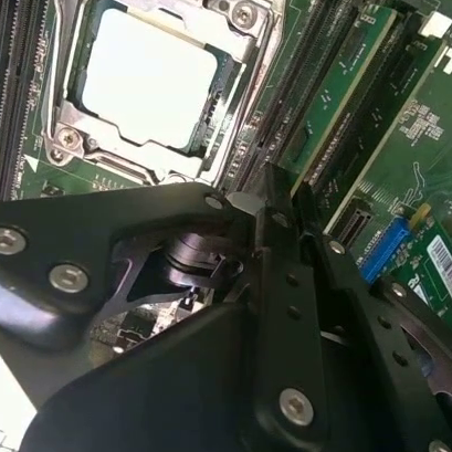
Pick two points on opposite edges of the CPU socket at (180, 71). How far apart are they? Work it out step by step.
Physical span ≈ 7.8 cm
Opposite edges: (52, 57), (263, 81)
Span in pixels = sqrt((263 - 52)^2 + (81 - 57)^2) = 212 px
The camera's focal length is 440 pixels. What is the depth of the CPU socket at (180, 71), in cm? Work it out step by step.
Depth = focal length * physical span / span in pixels = 440 * 7.8 / 212 = 16.2 cm
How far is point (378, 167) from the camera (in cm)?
17.4
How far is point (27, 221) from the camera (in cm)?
8.0
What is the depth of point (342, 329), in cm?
10.1
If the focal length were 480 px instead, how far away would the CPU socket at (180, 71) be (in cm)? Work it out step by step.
Depth = focal length * physical span / span in pixels = 480 * 7.8 / 212 = 17.7 cm
